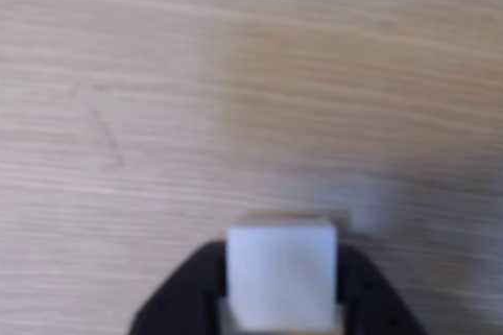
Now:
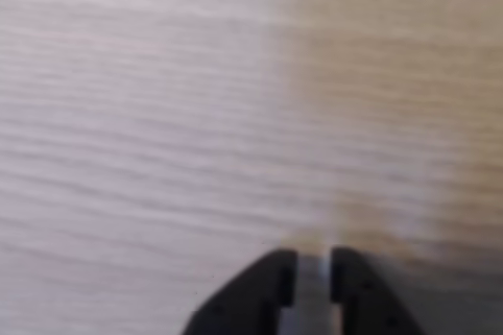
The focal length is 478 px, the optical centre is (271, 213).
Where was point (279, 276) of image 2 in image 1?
on the gripper
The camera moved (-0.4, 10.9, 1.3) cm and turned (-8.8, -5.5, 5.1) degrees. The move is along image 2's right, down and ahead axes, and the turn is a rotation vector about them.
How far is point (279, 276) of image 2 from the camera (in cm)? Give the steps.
Same point in image 1: it moves with the camera, so can't triangulate
Depth ≈ 10.9 cm
